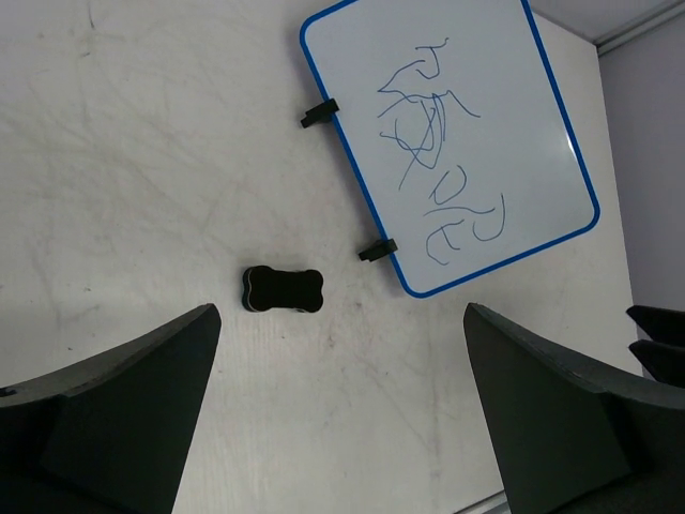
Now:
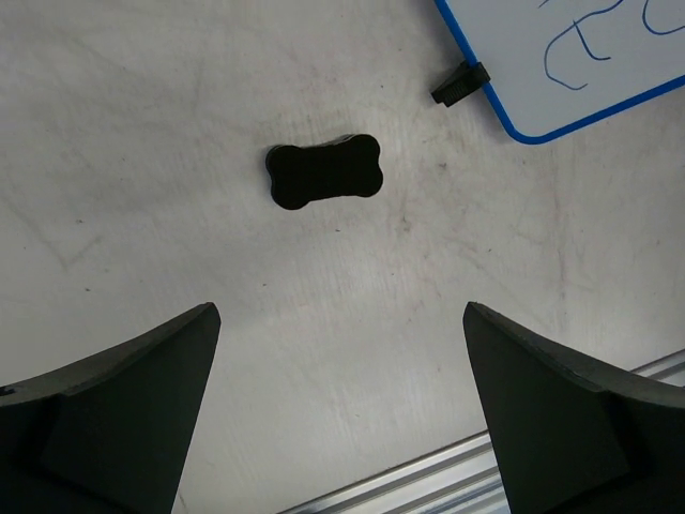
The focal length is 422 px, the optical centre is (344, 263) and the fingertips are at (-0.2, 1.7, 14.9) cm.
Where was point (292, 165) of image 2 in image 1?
[265, 278]
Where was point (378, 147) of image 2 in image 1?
[322, 279]
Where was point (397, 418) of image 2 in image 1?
out of view
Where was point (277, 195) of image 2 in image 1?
[251, 297]
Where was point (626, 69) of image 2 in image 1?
[468, 256]
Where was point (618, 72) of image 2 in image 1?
[464, 257]
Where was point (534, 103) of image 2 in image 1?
[420, 269]
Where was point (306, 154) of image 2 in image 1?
[275, 273]
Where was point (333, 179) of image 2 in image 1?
[291, 294]
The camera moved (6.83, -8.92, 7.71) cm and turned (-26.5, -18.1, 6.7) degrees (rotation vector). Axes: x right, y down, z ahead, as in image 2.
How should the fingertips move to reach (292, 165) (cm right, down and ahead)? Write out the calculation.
Same point in image 1: (265, 278)
Lens distortion: small
With the camera's turn undone = (265, 278) rotated by (26.5, 18.1, -6.7) degrees = (391, 73)
Parallax in x = 391 - 292 = 99 px
Pixels from centre = 391 - 344 = 47 px
Depth = (focal length × move right - pixels from centre × move ahead) / parallax = (422 × 6.83 - 47 × 7.71) / 99 = (2882.26 - 362.37) / 99 = 2519.89 / 99 = 25.5 cm
Right of the camera = (x - centre x) × depth / focal length = (292 - 344) × 25.5 / 422 = -3.1 cm
Down from the camera = (y - centre y) × depth / focal length = (165 - 263) × 25.5 / 422 = -5.9 cm
Offset = (right, down, depth) - fingertips = (-3.1, -5.9, 25.5) - (-0.2, 1.7, 14.9) = (-2.9, -7.6, 10.6) cm
Is that point where the fingertips would close? no
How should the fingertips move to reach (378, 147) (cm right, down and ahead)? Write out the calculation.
Same point in image 1: (322, 279)
Lens distortion: small
With the camera's turn undone = (322, 279) rotated by (26.5, 18.1, -6.7) degrees = (454, 62)
Parallax in y = 62 - 147 = -85 px
Pixels from centre = 62 - 263 = -201 px
Depth = (focal length × move down - pixels from centre × move ahead) / parallax = (422 × (-8.92) - (-201) × 7.71) / (-85) = (-3764.24 - (-1549.71)) / (-85) = -2214.53 / (-85) = 26.1 cm
Right of the camera = (x - centre x) × depth / focal length = (378 - 344) × 26.1 / 422 = 2.1 cm
Down from the camera = (y - centre y) × depth / focal length = (147 - 263) × 26.1 / 422 = -7.2 cm
Offset = (right, down, depth) - fingertips = (2.1, -7.2, 26.1) - (-0.2, 1.7, 14.9) = (2.3, -8.9, 11.2) cm
Is that point where the fingertips would close? no
